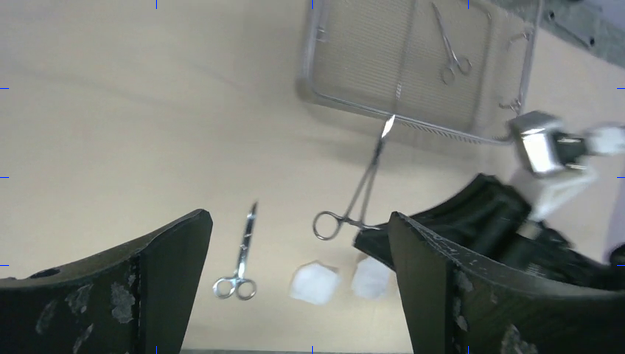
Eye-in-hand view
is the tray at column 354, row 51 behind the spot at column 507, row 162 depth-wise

No

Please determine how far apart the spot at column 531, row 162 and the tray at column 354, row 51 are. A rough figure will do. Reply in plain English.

Going straight from the spot at column 531, row 162 to the tray at column 354, row 51 covers 12 in.

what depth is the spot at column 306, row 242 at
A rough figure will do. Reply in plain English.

The z-distance from the camera to the spot at column 306, row 242 is 18 in.

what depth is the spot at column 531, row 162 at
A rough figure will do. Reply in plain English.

The spot at column 531, row 162 appears at a camera distance of 9 in.

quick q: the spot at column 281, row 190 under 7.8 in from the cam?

No

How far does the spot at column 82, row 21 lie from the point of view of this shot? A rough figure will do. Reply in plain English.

The depth of the spot at column 82, row 21 is 14 in.

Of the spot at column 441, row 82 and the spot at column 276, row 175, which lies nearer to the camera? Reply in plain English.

Looking at the spot at column 441, row 82 and the spot at column 276, row 175, the camera sits closer to the spot at column 276, row 175.

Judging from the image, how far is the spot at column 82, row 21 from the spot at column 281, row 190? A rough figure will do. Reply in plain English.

The Euclidean distance from the spot at column 82, row 21 to the spot at column 281, row 190 measures 12 in.

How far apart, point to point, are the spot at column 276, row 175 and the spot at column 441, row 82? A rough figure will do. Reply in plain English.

distance from the spot at column 276, row 175 to the spot at column 441, row 82 is roughly 12 in

